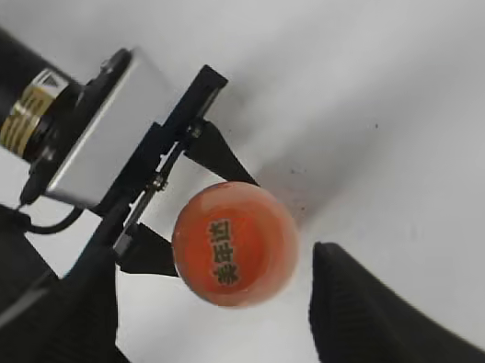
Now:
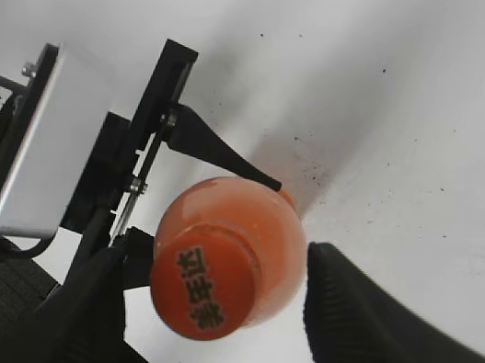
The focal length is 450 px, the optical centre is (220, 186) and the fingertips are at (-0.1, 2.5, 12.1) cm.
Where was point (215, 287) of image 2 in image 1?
[235, 253]
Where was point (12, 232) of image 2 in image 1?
[66, 197]
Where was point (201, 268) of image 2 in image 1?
[226, 236]
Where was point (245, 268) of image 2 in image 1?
[260, 244]
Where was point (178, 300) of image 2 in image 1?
[204, 259]
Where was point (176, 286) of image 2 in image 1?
[204, 248]
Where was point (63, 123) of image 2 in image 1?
[124, 113]
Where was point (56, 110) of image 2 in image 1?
[121, 101]
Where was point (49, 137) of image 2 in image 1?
[111, 122]
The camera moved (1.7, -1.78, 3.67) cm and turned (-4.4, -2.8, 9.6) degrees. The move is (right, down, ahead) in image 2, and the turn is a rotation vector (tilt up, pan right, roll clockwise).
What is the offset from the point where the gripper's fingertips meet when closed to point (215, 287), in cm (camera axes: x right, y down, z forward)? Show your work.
Same point in image 1: (235, 253)
Lens distortion: small
Corrected for the turn = (235, 253) rotated by (4.4, 2.8, -9.6) degrees = (265, 213)
Disparity in y = 213 - 287 = -74 px
Pixels from centre = 213 - 186 = 27 px
Depth = (focal length * move down - pixels from centre * move ahead) / disparity = (450 * (-1.78) - 27 * 3.67) / (-74) = (-801 - 99.09) / (-74) = -900.09 / (-74) = 12.2 cm
Right of the camera = (x - centre x) * depth / focal length = (215 - 220) * 12.2 / 450 = -0.1 cm
Down from the camera = (y - centre y) * depth / focal length = (287 - 186) * 12.2 / 450 = 2.7 cm
From the fingertips = (right, down, depth) - fingertips = (-0.1, 2.7, 12.2) - (-0.1, 2.5, 12.1) = (0.0, 0.2, 0.1) cm
Between the fingers? yes
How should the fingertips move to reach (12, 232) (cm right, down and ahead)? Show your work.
Same point in image 1: (66, 197)
Lens distortion: small
Corrected for the turn = (66, 197) rotated by (4.4, 2.8, -9.6) degrees = (91, 186)
Disparity in x = 91 - 12 = 79 px
Pixels from centre = 91 - 220 = -129 px
Depth = (focal length * move right - pixels from centre * move ahead) / disparity = (450 * 1.7 - (-129) * 3.67) / 79 = (765 - (-473.43)) / 79 = 1238.43 / 79 = 15.7 cm
Right of the camera = (x - centre x) * depth / focal length = (12 - 220) * 15.7 / 450 = -7.3 cm
Down from the camera = (y - centre y) * depth / focal length = (232 - 186) * 15.7 / 450 = 1.6 cm
From the fingertips = (right, down, depth) - fingertips = (-7.3, 1.6, 15.7) - (-0.1, 2.5, 12.1) = (-7.2, -0.9, 3.6) cm
Between the fingers? no
